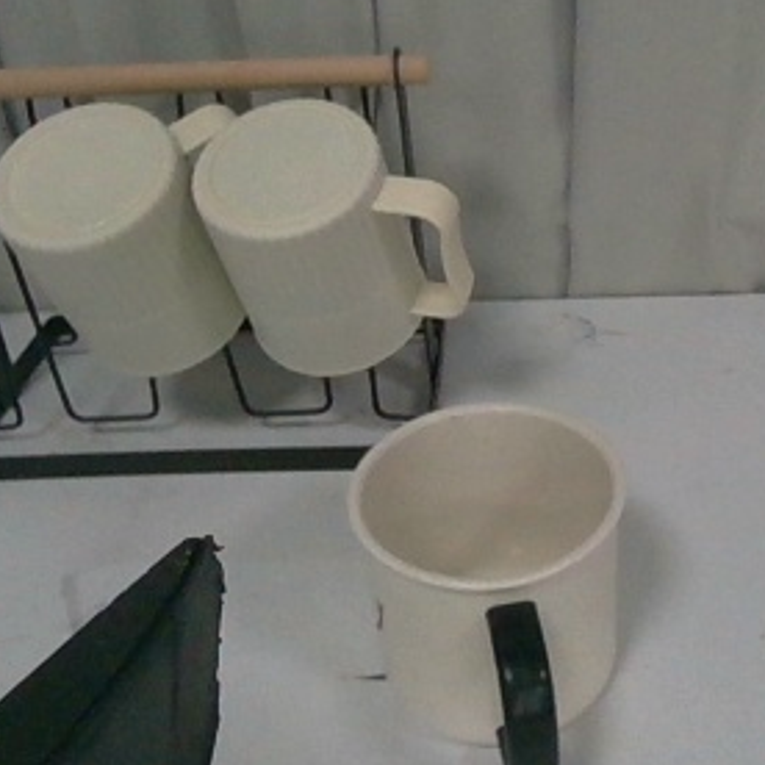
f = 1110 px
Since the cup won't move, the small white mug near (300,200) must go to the right in the image to meet it.
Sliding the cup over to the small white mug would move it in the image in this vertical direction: up.
